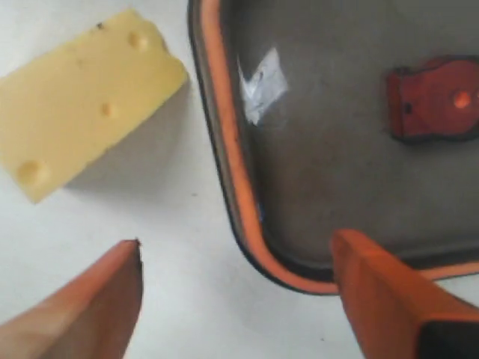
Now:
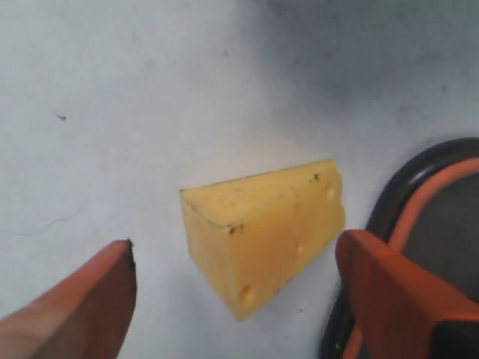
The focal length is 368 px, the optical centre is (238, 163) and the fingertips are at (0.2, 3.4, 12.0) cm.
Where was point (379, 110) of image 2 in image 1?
out of view
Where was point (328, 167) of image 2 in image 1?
[119, 14]
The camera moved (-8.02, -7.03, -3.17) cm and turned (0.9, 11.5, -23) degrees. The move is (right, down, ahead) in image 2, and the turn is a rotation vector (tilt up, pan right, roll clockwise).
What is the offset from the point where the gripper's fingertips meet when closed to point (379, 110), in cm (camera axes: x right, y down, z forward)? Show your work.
Same point in image 1: out of view, so can't triangulate
Depth ~ 15.9 cm
Right of the camera = (x - centre x) * depth / focal length = (379 - 238) * 15.9 / 368 = 6.1 cm
Down from the camera = (y - centre y) * depth / focal length = (110 - 163) * 15.9 / 368 = -2.3 cm
Offset = (right, down, depth) - fingertips = (6.1, -2.3, 15.9) - (0.2, 3.4, 12.0) = (5.9, -5.7, 3.9) cm
Between the fingers? no
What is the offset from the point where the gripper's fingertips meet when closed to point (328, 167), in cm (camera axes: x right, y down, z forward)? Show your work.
Same point in image 1: (119, 14)
Lens distortion: small
Corrected for the turn = (119, 14) rotated by (-0.9, -11.5, 23) degrees = (108, -42)
Disparity in x = 108 - 328 = -220 px
Pixels from centre = 108 - 238 = -130 px
Depth = (focal length * move right - pixels from centre * move ahead) / disparity = (368 * (-8.02) - (-130) * (-3.17)) / (-220) = (-2951.36 - 412.1) / (-220) = -3363.46 / (-220) = 15.3 cm
Right of the camera = (x - centre x) * depth / focal length = (328 - 238) * 15.3 / 368 = 3.7 cm
Down from the camera = (y - centre y) * depth / focal length = (167 - 163) * 15.3 / 368 = 0.2 cm
Offset = (right, down, depth) - fingertips = (3.7, 0.2, 15.3) - (0.2, 3.4, 12.0) = (3.5, -3.2, 3.3) cm
Between the fingers? no
